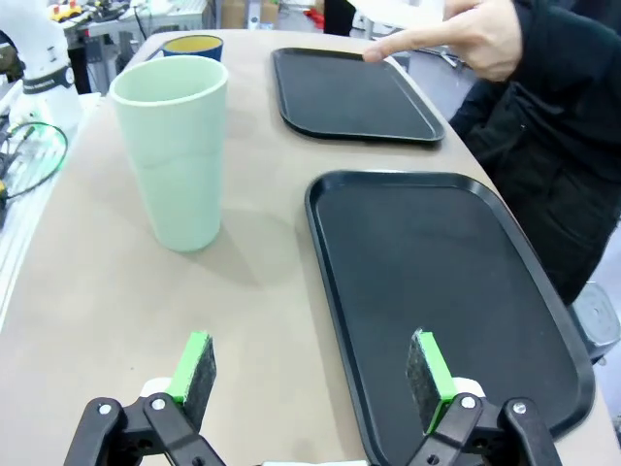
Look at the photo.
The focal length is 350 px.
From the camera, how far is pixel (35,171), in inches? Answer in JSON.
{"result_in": 21}

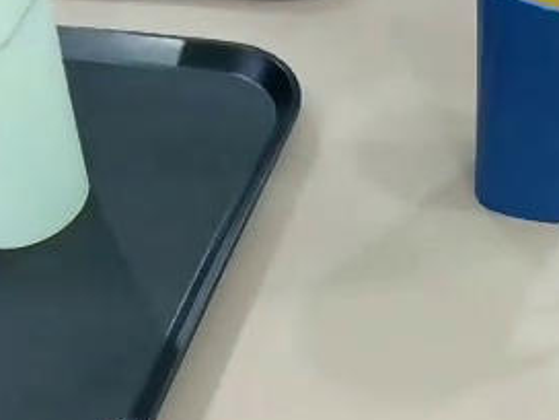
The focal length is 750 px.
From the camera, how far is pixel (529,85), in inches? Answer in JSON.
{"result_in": 11}

